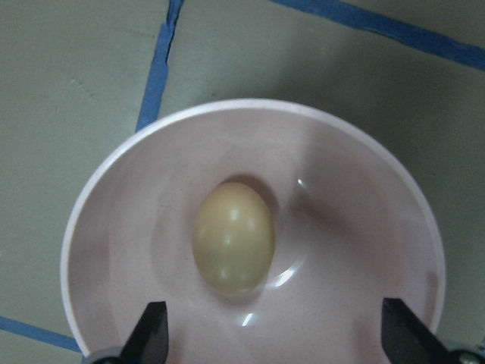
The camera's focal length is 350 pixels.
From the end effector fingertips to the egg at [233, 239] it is 36 mm.
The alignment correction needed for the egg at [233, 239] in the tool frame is 18 mm left and 30 mm up.
